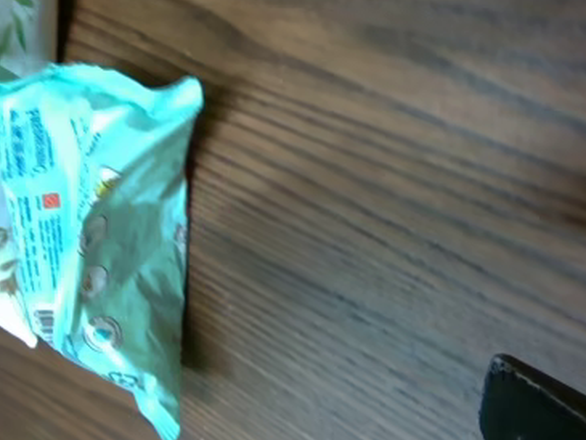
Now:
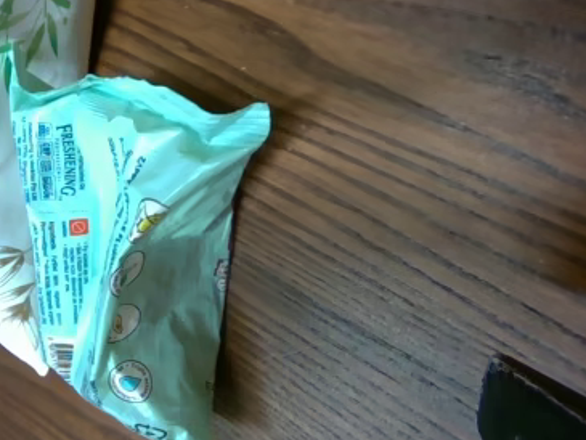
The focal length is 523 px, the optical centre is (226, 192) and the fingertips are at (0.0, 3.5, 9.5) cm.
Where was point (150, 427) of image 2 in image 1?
[122, 375]
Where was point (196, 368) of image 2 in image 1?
[163, 323]
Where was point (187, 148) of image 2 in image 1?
[134, 122]
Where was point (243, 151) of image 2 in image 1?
[181, 121]
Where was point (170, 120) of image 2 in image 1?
[121, 100]
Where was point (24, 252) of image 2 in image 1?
[7, 231]
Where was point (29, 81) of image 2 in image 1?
[1, 73]
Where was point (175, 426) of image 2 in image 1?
[145, 373]
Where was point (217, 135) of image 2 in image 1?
[158, 109]
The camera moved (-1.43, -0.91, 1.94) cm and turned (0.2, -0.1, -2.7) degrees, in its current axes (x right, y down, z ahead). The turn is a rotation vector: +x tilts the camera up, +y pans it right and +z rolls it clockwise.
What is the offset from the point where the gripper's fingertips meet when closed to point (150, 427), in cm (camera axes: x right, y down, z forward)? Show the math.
Match in image 1: (122, 375)
Lens distortion: small
Without the rotation = (122, 375) rotated by (-0.2, 0.1, 2.7) degrees = (114, 372)
Parallax in y = 372 - 427 = -55 px
Pixels from centre = 372 - 192 = 180 px
Depth = (focal length * move down - pixels from centre * move ahead) / parallax = (523 * (-0.91) - 180 * 1.94) / (-55) = (-475.93 - 349.2) / (-55) = -825.13 / (-55) = 15.0 cm
Right of the camera = (x - centre x) * depth / focal length = (150 - 226) * 15.0 / 523 = -2.2 cm
Down from the camera = (y - centre y) * depth / focal length = (427 - 192) * 15.0 / 523 = 6.7 cm
From the fingertips = (right, down, depth) - fingertips = (-2.2, 6.7, 15.0) - (0.0, 3.5, 9.5) = (-2.2, 3.2, 5.5) cm
Between the fingers? no
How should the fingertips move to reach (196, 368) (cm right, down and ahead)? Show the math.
Match in image 1: (163, 323)
Lens distortion: small
Without the rotation = (163, 323) rotated by (-0.2, 0.1, 2.7) degrees = (158, 322)
Parallax in y = 322 - 368 = -46 px
Pixels from centre = 322 - 192 = 130 px
Depth = (focal length * move down - pixels from centre * move ahead) / parallax = (523 * (-0.91) - 130 * 1.94) / (-46) = (-475.93 - 252.2) / (-46) = -728.13 / (-46) = 15.8 cm
Right of the camera = (x - centre x) * depth / focal length = (196 - 226) * 15.8 / 523 = -0.9 cm
Down from the camera = (y - centre y) * depth / focal length = (368 - 192) * 15.8 / 523 = 5.3 cm
From the fingertips = (right, down, depth) - fingertips = (-0.9, 5.3, 15.8) - (0.0, 3.5, 9.5) = (-0.9, 1.8, 6.3) cm
Between the fingers? no
